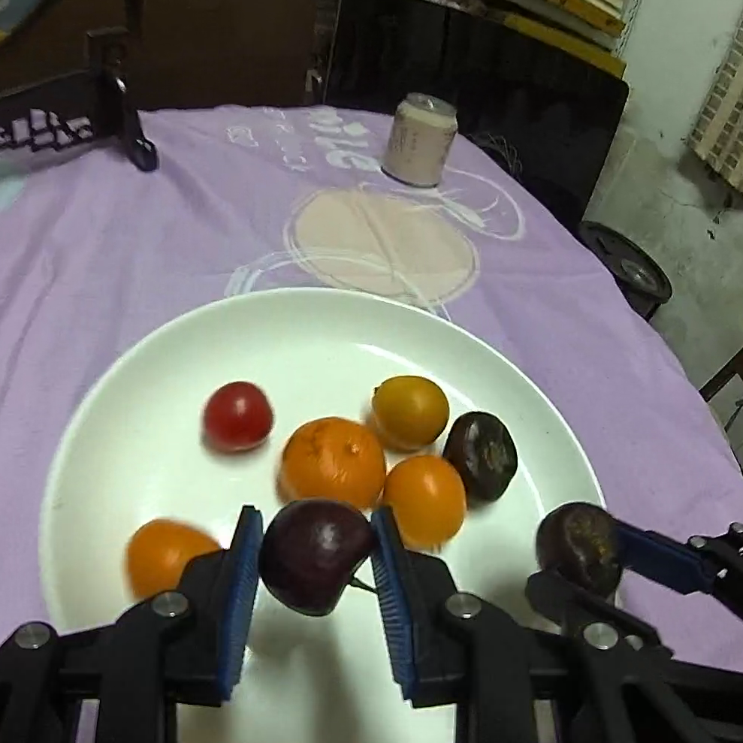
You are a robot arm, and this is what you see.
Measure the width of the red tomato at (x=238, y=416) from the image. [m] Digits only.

0.032

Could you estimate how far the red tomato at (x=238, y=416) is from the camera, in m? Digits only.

0.198

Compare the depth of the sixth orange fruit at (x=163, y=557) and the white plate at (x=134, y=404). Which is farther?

white plate

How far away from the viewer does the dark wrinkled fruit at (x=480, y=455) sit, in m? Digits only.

0.206

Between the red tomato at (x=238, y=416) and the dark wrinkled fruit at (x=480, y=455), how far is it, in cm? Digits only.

11.2

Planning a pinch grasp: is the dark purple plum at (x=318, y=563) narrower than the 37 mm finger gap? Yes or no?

Yes.

